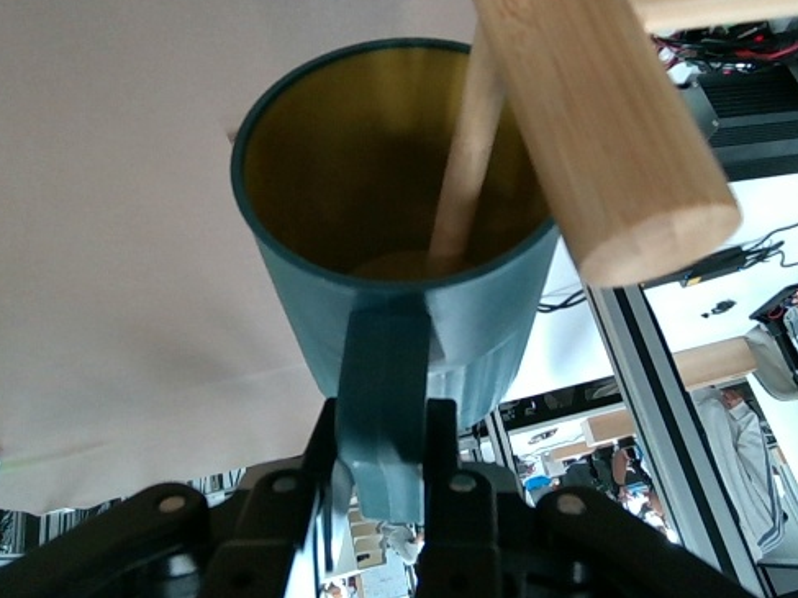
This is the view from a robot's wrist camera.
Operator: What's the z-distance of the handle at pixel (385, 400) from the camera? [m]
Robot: 0.124 m.
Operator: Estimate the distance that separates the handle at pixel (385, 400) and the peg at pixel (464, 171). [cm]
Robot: 5.2 cm.
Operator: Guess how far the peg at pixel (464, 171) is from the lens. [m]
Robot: 0.141 m.
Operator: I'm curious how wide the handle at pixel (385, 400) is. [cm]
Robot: 1.7 cm.
